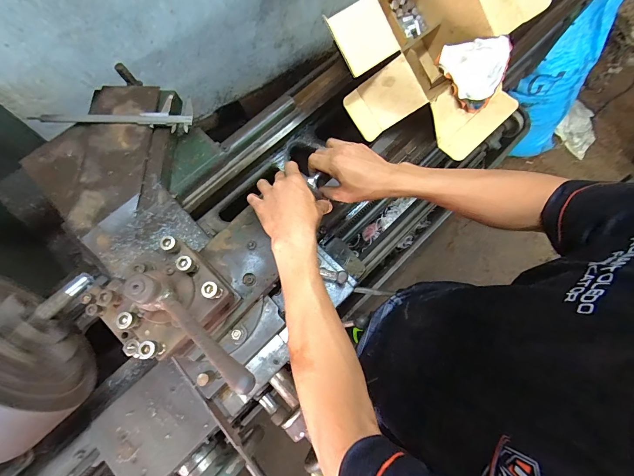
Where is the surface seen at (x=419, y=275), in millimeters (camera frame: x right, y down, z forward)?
(492, 181, 1544)

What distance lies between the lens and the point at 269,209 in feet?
1.417

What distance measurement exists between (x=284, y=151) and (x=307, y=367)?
543 mm

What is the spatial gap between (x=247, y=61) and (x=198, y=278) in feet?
4.776

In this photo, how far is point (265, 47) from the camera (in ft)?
5.075

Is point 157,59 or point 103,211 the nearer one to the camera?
point 103,211

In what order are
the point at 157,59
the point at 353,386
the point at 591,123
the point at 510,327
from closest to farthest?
the point at 510,327, the point at 353,386, the point at 157,59, the point at 591,123

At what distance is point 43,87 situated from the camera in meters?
1.163

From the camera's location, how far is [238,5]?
1.299m

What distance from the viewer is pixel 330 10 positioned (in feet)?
5.334

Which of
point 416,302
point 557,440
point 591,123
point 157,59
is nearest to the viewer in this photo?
point 557,440

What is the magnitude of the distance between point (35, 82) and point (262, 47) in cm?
91.0

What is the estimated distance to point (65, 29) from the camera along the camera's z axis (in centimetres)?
106.7

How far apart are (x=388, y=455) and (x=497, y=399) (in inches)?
4.11

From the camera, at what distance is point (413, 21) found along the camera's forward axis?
0.724 metres

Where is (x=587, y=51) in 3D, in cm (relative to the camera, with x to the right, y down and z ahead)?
(96.4, -66.3, 114.3)

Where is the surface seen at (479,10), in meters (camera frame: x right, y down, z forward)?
(0.324, -0.454, 0.641)

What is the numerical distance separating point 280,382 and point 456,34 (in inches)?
31.42

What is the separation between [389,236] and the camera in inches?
36.84

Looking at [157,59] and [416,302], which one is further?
[157,59]

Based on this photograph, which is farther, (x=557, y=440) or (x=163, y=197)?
(x=163, y=197)

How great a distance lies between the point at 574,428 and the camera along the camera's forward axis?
0.646 feet

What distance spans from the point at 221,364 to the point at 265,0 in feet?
5.056
